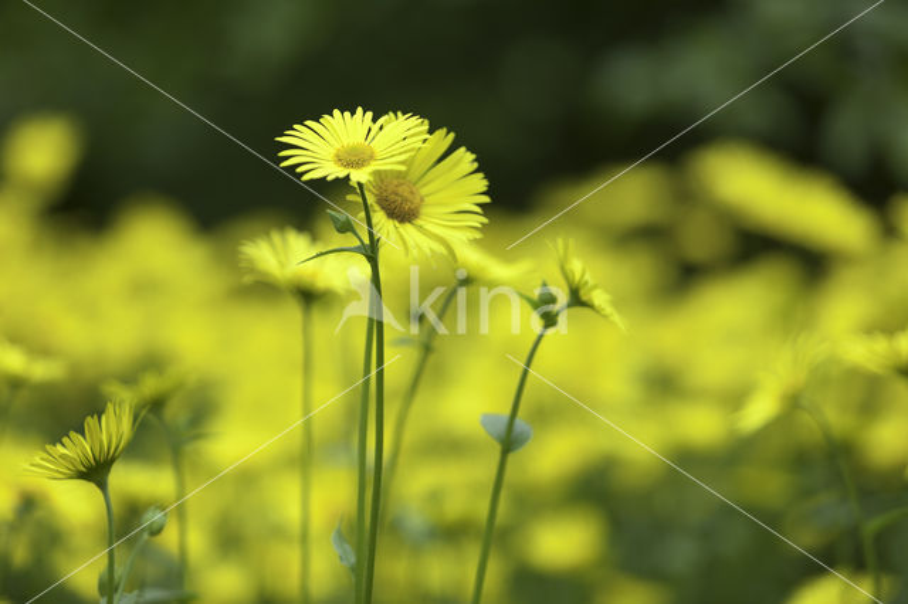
A ruler laid along the yellow flower at column 351, row 145 would read about 5.2cm.
Straight-line distance, the yellow flower at column 351, row 145 to the leaf on stem at column 341, row 251: 4.1cm.
Measured from the camera, the closer of the leaf on stem at column 341, row 251 and the thin stem at column 410, row 394 is the leaf on stem.
